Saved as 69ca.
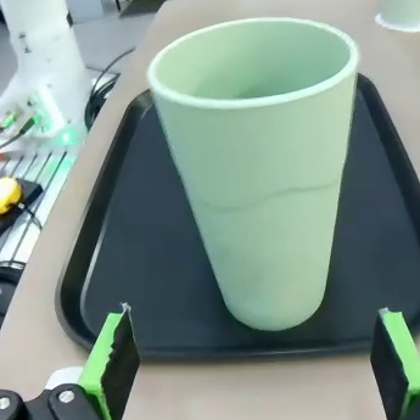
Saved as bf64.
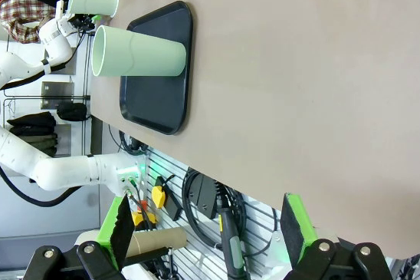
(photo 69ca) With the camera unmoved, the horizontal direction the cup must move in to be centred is left.
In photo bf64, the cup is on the left.
